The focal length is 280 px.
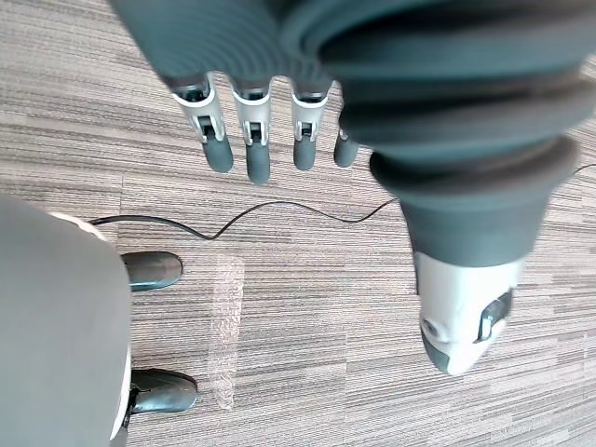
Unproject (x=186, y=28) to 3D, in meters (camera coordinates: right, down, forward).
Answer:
(-0.025, -0.043, 0.060)

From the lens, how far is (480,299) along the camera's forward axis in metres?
0.071

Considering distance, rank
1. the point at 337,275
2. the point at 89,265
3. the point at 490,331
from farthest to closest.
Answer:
the point at 337,275
the point at 89,265
the point at 490,331

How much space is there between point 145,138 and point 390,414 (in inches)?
33.58

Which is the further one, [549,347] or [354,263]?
[549,347]

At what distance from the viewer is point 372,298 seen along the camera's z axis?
27.96 inches

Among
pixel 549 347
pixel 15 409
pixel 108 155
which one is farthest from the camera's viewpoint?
pixel 549 347

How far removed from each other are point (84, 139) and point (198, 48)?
604 millimetres

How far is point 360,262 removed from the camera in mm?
704

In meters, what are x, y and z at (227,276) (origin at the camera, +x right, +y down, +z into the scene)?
(-0.166, 0.095, 0.596)

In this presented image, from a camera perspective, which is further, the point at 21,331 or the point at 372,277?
the point at 372,277

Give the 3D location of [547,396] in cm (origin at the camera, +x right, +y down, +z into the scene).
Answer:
(79.0, 54.0, 90.9)

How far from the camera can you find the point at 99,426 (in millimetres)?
140

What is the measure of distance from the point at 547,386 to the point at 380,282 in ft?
2.397

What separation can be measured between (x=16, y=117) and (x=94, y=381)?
1.958ft

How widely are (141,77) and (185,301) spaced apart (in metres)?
0.452

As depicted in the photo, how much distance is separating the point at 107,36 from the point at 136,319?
0.548 meters

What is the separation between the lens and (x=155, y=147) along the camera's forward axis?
557 mm

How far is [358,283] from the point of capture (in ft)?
2.294

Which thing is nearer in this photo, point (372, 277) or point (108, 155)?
point (108, 155)

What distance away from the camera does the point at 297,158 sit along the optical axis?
0.180 meters

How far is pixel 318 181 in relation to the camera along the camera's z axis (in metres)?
0.675

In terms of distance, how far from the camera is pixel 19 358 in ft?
0.366
